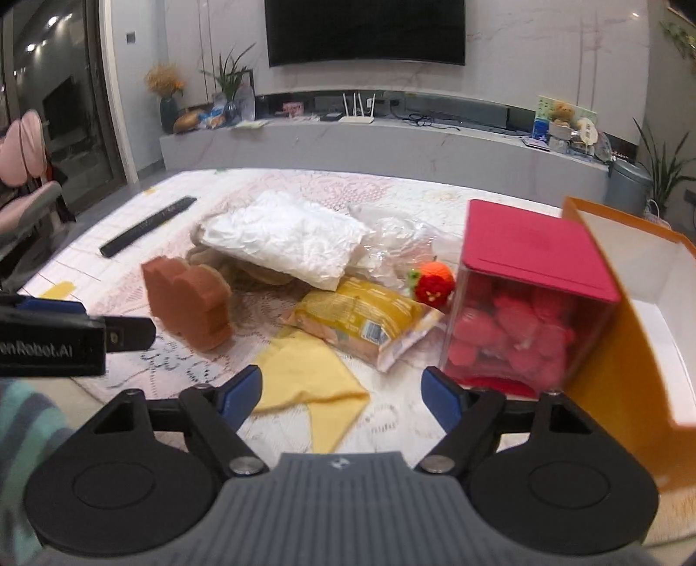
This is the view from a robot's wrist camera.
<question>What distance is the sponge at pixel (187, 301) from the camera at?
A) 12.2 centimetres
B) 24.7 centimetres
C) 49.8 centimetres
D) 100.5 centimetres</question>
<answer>B)</answer>
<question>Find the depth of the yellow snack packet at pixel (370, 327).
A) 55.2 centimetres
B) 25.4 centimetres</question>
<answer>B)</answer>
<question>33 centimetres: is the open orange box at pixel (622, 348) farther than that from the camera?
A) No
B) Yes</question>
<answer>A)</answer>
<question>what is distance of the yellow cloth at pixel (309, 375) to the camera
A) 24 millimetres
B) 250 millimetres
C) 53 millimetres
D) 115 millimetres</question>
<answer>B)</answer>
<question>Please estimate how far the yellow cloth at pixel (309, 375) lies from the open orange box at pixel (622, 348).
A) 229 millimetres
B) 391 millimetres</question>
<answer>A)</answer>
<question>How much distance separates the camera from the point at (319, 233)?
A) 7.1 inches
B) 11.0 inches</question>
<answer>B)</answer>
